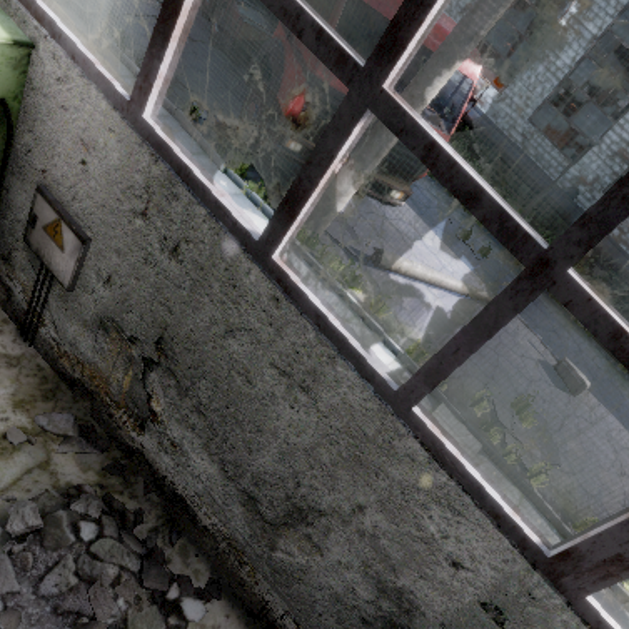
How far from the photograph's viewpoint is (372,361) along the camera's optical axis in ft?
10.9

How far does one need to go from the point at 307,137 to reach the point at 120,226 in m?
5.82

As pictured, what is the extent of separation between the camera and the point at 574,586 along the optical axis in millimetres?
2859

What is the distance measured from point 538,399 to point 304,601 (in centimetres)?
813

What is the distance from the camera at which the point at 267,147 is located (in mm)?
9385

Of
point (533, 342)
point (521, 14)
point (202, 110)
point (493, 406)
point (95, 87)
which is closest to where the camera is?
point (95, 87)

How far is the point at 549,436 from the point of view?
9798 mm

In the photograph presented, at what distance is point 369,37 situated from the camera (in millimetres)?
10675

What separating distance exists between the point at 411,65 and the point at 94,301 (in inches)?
323

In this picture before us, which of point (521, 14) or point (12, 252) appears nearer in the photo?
point (12, 252)

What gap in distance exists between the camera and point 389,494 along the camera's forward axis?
3388mm

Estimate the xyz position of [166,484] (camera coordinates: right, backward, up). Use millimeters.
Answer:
(-1331, -4738, -1558)

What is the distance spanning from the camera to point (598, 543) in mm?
2731

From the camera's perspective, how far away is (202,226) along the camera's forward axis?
3.71 metres

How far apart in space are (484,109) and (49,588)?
25.7 meters

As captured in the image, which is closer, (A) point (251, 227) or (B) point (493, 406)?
(A) point (251, 227)

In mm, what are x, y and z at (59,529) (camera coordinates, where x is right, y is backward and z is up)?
(-1964, -4054, -1682)

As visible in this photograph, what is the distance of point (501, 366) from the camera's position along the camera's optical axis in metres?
10.8

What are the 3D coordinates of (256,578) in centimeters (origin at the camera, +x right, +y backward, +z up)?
(-50, -438, -229)

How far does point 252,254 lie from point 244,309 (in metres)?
0.38

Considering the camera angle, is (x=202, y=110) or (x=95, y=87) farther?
(x=202, y=110)

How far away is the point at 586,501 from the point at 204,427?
7.91 metres

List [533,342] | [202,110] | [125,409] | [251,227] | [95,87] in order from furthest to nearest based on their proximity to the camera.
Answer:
[533,342] > [202,110] > [125,409] > [95,87] > [251,227]
